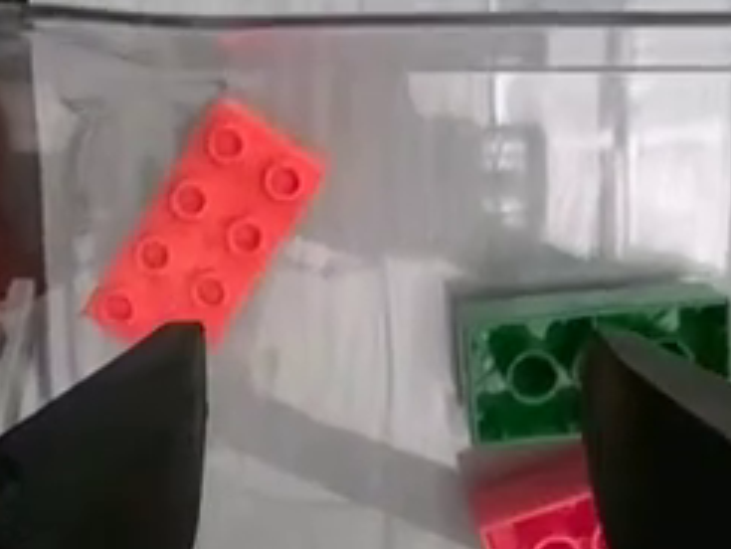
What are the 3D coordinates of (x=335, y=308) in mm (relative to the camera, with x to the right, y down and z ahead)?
(-9, 9, 267)

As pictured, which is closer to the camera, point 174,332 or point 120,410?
point 120,410

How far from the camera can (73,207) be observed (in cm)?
25.9

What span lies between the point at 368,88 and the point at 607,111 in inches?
2.49

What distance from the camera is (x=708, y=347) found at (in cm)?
25.1

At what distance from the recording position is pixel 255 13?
247 millimetres

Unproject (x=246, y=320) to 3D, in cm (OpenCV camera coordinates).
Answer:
(-3.3, 1.2, 26.7)

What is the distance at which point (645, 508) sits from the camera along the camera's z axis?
3.94 inches

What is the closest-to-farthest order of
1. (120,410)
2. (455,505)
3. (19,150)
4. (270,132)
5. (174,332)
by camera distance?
1. (120,410)
2. (174,332)
3. (270,132)
4. (19,150)
5. (455,505)

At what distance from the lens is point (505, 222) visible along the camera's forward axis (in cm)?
26.2

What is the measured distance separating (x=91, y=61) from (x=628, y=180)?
14.6 cm

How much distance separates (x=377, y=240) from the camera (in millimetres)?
263

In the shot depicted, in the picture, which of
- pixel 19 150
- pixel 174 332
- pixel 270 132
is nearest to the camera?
pixel 174 332

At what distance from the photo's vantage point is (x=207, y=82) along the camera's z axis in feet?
0.83

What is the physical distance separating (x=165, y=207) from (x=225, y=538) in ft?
0.34

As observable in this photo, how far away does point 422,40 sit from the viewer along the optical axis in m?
0.25

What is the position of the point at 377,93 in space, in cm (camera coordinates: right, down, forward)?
(0.3, -4.8, 25.4)

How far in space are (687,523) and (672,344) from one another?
0.548 ft

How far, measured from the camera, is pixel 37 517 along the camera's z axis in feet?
0.20

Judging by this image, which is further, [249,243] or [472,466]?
[472,466]

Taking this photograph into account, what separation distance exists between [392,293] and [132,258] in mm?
72

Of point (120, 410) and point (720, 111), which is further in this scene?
point (720, 111)
